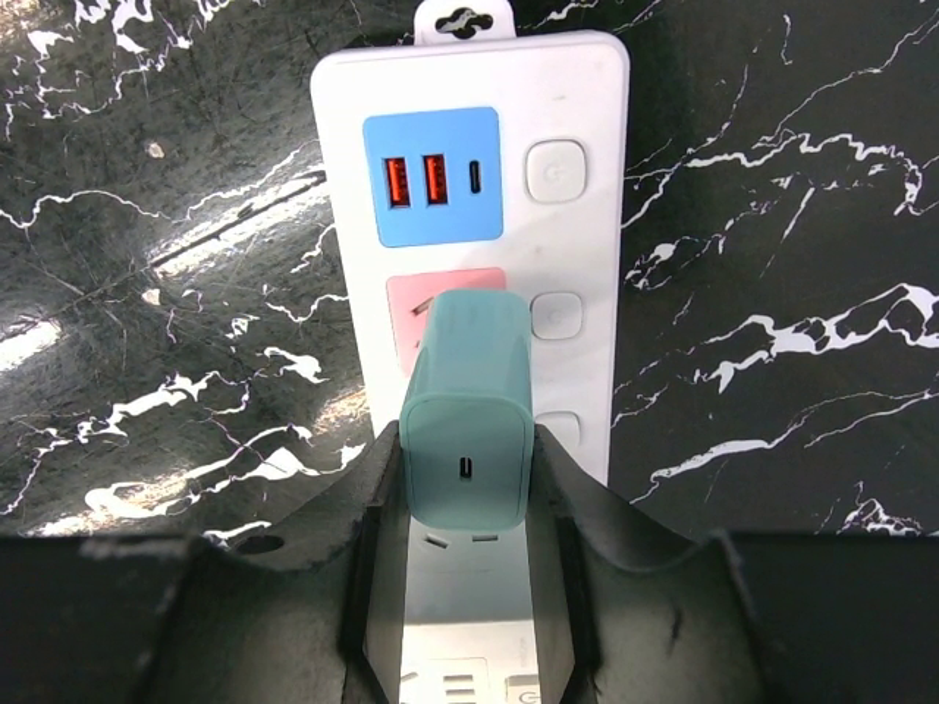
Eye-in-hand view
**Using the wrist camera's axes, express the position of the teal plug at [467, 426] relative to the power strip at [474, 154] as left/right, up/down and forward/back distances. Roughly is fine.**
Left by 1 mm, then down by 65 mm, then back by 28 mm

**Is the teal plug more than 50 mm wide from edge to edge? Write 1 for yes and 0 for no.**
0

